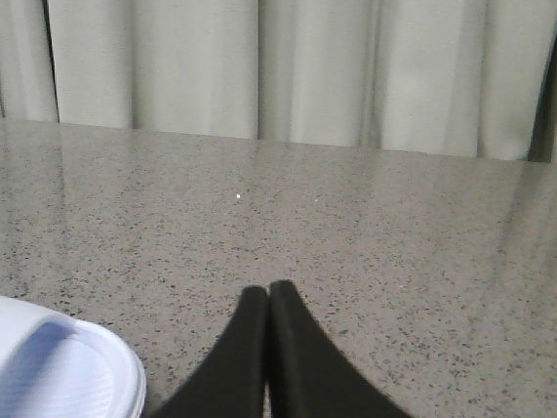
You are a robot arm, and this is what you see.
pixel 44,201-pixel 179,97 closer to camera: Pixel 44,201
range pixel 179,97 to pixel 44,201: 10 in
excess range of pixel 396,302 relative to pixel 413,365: 2 in
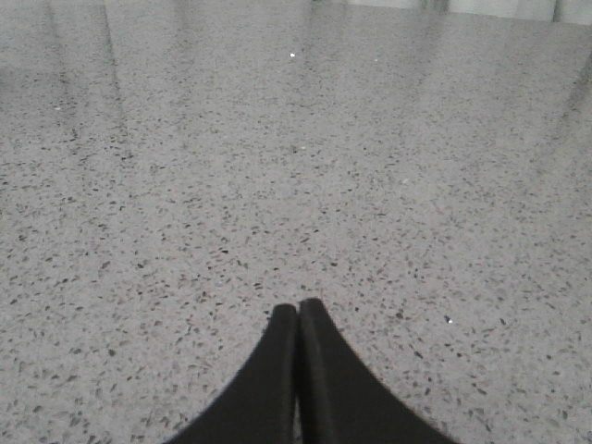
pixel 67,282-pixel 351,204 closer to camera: Pixel 67,282
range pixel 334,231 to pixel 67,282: 4 in
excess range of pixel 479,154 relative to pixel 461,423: 5 in
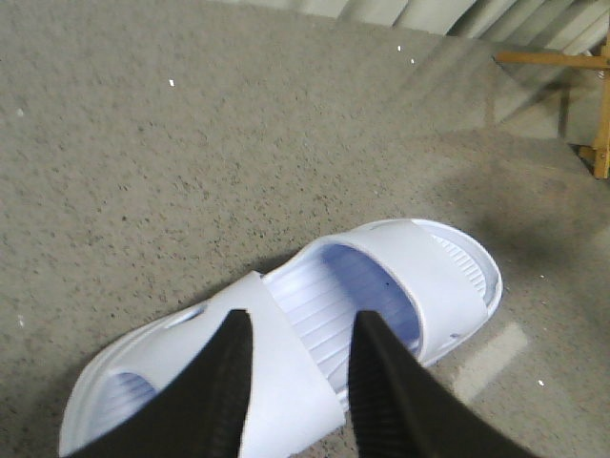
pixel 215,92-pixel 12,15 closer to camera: Pixel 12,15
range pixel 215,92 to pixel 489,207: 14 in
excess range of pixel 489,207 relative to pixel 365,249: 12 in
